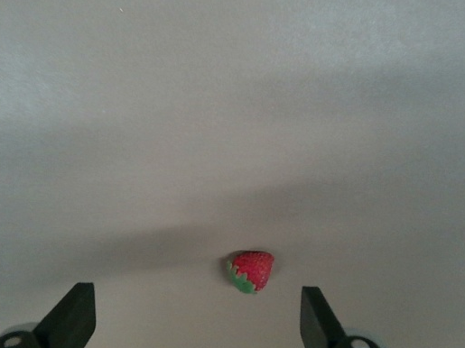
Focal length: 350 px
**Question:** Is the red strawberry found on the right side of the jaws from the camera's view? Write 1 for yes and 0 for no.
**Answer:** 1

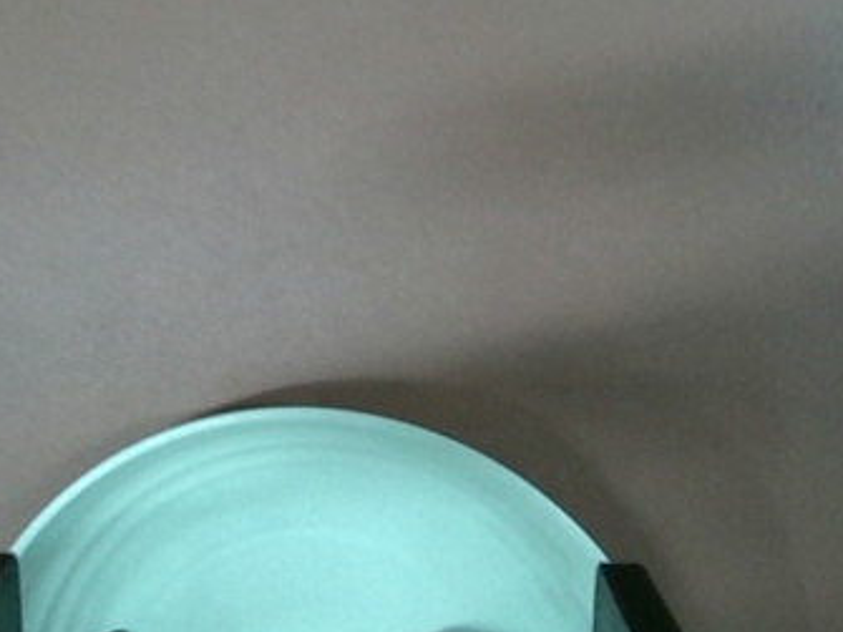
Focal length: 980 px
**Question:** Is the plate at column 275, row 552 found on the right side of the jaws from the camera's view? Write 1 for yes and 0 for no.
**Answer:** 0

